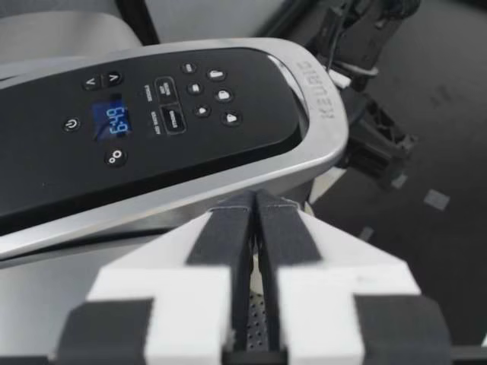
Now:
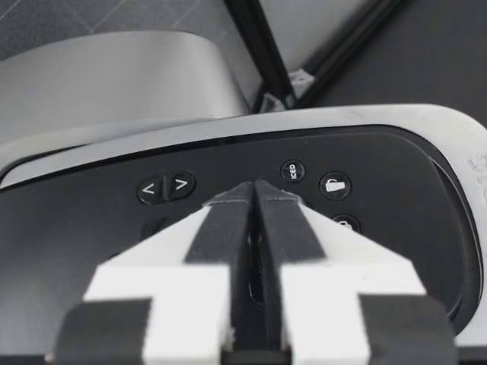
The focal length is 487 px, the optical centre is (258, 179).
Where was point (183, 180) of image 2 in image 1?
[115, 75]
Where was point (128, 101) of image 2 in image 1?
[68, 47]
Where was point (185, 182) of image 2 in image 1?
[116, 76]
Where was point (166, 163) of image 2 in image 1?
[101, 69]
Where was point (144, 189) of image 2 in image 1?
[88, 82]
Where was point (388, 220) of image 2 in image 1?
[251, 91]
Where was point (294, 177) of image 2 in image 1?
[189, 71]
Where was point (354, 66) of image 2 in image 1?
hidden
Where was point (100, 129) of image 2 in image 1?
[49, 60]
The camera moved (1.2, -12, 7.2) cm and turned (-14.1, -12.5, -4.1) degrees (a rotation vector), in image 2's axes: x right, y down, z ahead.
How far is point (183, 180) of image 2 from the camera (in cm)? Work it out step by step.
Match in image 1: (115, 75)
Lens distortion: small
With the camera's turn undone = (115, 75) rotated by (14.1, 12.5, 4.1) degrees = (230, -60)
Disparity in y = -60 − 180 = -240 px
Pixels from centre = -60 − 179 = -239 px
Depth = (focal length × move down − pixels from centre × move ahead) / disparity = (487 × (-12) − (-239) × 7.2) / (-240) = (-5844 − (-1720.8)) / (-240) = -4123.2 / (-240) = 17.2 cm
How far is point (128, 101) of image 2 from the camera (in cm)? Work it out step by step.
Match in image 1: (68, 47)
Lens distortion: small
With the camera's turn undone = (68, 47) rotated by (14.1, 12.5, 4.1) degrees = (184, -92)
Disparity in y = -92 − 101 = -193 px
Pixels from centre = -92 − 179 = -271 px
Depth = (focal length × move down − pixels from centre × move ahead) / disparity = (487 × (-12) − (-271) × 7.2) / (-193) = (-5844 − (-1951.2)) / (-193) = -3892.8 / (-193) = 20.2 cm
